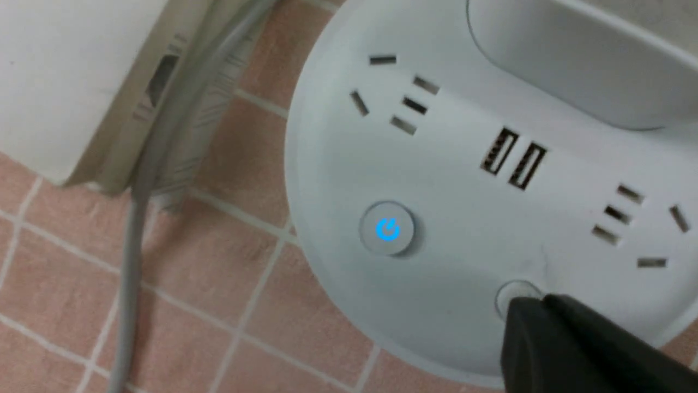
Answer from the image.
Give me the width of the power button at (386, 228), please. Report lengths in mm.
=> 16
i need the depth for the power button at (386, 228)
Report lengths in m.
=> 0.150
